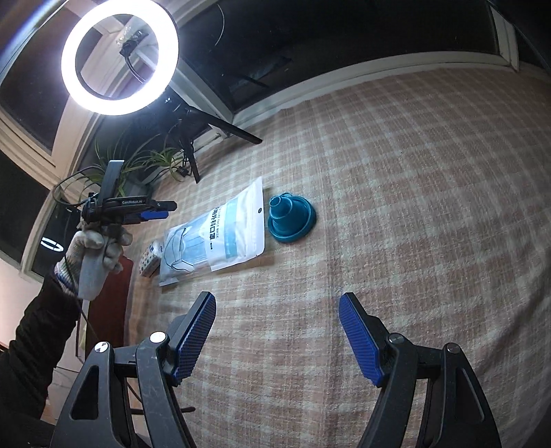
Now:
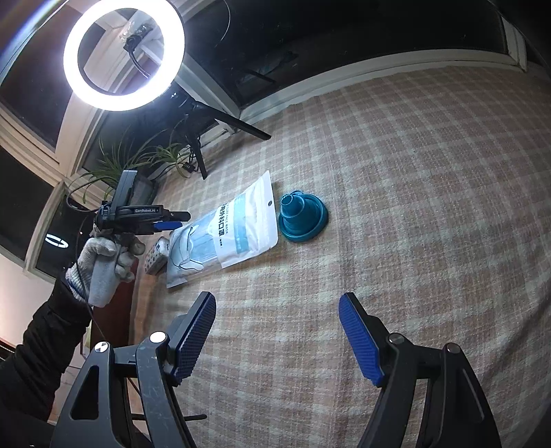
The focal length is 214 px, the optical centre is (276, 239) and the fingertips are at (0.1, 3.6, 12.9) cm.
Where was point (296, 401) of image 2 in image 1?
[286, 399]
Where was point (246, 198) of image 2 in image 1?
[238, 203]
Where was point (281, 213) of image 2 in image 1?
[270, 214]
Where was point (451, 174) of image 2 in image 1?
[438, 173]
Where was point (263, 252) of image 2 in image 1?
[250, 258]
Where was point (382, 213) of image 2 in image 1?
[369, 213]
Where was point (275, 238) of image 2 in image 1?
[262, 246]
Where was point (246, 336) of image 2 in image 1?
[236, 335]
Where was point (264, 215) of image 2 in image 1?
[254, 222]
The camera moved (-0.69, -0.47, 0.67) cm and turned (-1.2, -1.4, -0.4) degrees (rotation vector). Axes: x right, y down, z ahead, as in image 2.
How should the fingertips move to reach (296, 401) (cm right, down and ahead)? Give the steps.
Same point in image 1: (286, 399)
Lens distortion: too large to triangulate
Depth by eye: about 17.1 cm
Right of the camera: about 2.0 cm
Down from the camera: about 16.5 cm
Offset = (right, down, depth) - fingertips = (2.0, 16.5, 17.1) - (0.1, 3.6, 12.9) = (1.9, 12.9, 4.2) cm
Between the fingers? no
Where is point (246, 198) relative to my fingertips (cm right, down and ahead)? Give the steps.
Same point in image 1: (238, 203)
Lens distortion: small
Corrected for the turn = (238, 203) rotated by (1.2, 1.4, 0.4) degrees = (244, 198)
Shift in x = 244 - 246 = -2 px, too small to triangulate
Depth by eye: about 30.6 cm
Right of the camera: about -4.4 cm
Down from the camera: about -6.0 cm
Offset = (right, down, depth) - fingertips = (-4.4, -6.0, 30.6) - (0.1, 3.6, 12.9) = (-4.5, -9.6, 17.7) cm
Between the fingers? no
